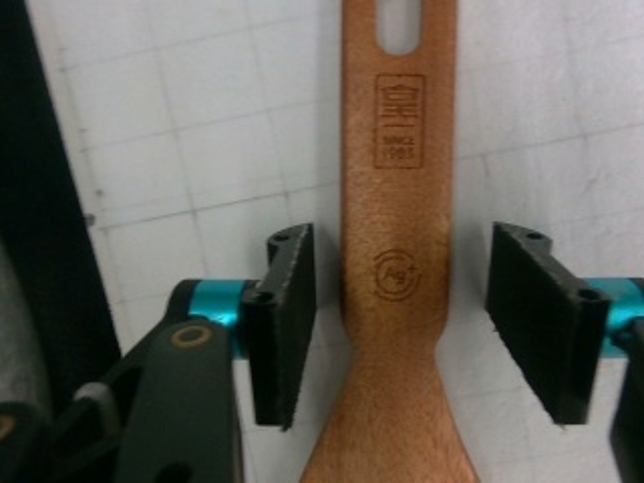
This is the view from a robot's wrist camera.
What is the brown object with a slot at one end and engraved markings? It is a wooden utensil that looks like a spatula.
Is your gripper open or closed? Your question is about my gripper, and it is open.
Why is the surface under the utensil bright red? It isn't red; it's white with grid lines.
If you stretched a string from the point at <379, 405> straight to the wooden spatula at <395, 202>, how long would it be? Answer in m. Format: JSON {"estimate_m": 0.047}
